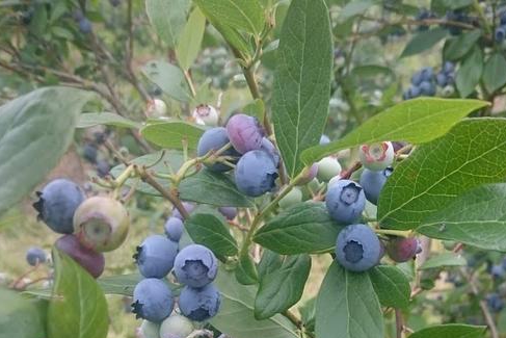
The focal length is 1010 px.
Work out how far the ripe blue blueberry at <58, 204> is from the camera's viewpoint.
Around 27 centimeters.
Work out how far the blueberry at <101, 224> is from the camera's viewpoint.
Around 26 centimeters.
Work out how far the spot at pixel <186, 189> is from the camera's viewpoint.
Around 33 centimeters.
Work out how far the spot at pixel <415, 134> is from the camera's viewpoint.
Around 28 centimeters.
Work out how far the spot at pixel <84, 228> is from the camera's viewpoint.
Around 27 centimeters.
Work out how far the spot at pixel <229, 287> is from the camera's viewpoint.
Around 35 centimeters.
